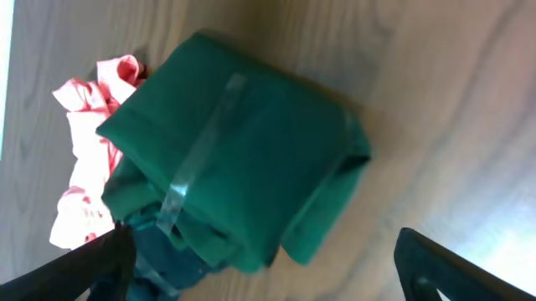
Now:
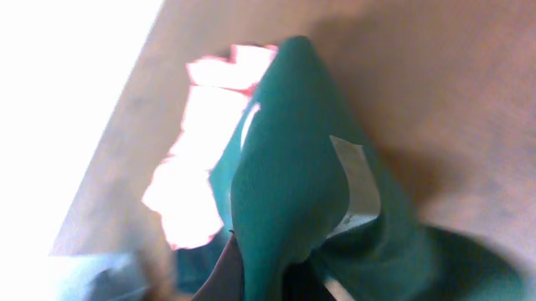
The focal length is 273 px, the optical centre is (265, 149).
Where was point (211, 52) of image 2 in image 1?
[74, 76]
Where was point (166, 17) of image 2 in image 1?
[21, 50]
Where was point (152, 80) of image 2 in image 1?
[30, 121]
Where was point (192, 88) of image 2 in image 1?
[68, 118]
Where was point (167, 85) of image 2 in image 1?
[45, 122]
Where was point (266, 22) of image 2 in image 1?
[112, 32]
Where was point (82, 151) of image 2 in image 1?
out of view
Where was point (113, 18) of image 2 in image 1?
out of view
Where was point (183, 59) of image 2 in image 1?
[52, 91]
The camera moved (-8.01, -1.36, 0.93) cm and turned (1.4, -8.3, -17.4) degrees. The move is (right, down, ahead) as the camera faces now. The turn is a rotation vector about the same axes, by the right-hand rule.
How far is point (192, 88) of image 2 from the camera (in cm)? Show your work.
Same point in image 1: (68, 118)
Lens distortion: small
Without the rotation = (68, 118) rotated by (-1.4, 8.3, 17.4) degrees = (138, 80)
Disparity in x = 138 - 192 = -54 px
Pixels from centre = 138 - 265 = -127 px
Depth = (focal length × move right - pixels from centre × move ahead) / disparity = (273 × (-8.01) - (-127) × 0.93) / (-54) = (-2186.73 - (-118.11)) / (-54) = -2068.62 / (-54) = 38.3 cm
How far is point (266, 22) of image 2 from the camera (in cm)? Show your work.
Same point in image 1: (112, 32)
Lens distortion: small
Without the rotation = (112, 32) rotated by (-1.4, 8.3, 17.4) degrees = (198, 14)
Disparity in x = 198 - 266 = -68 px
Pixels from centre = 198 - 265 = -67 px
Depth = (focal length × move right - pixels from centre × move ahead) / disparity = (273 × (-8.01) - (-67) × 0.93) / (-68) = (-2186.73 - (-62.31)) / (-68) = -2124.42 / (-68) = 31.2 cm
